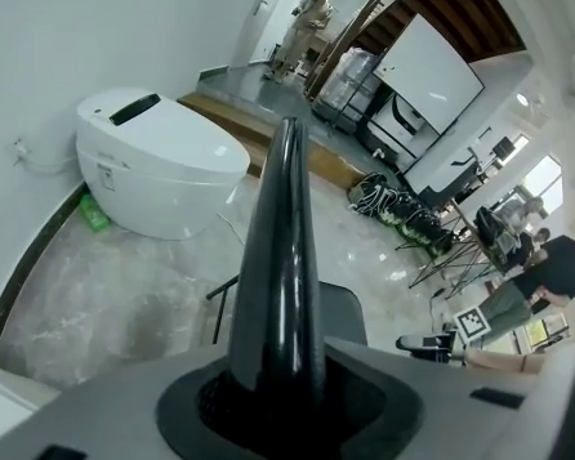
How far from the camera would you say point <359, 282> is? around 52.1 in
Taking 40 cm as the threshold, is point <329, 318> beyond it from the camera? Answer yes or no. yes
